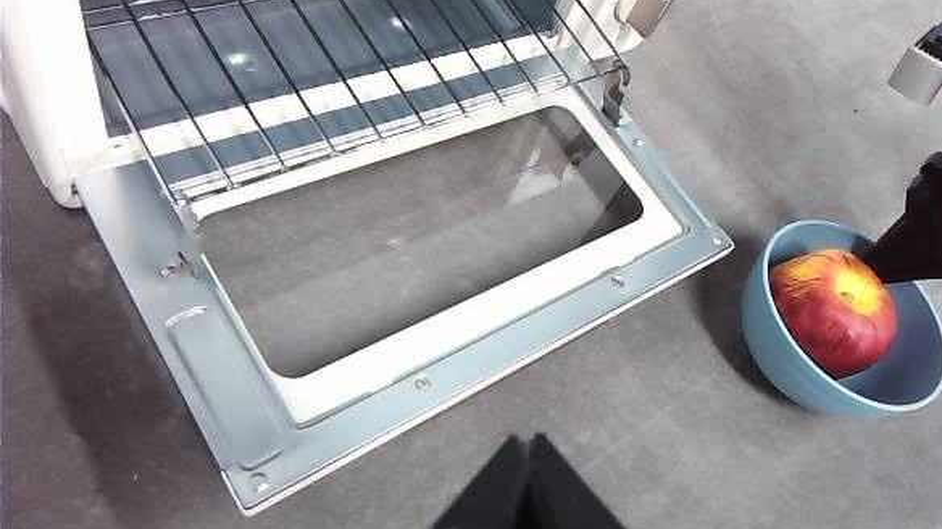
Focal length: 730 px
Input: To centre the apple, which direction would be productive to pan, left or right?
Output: right
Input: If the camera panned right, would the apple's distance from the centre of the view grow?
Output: no
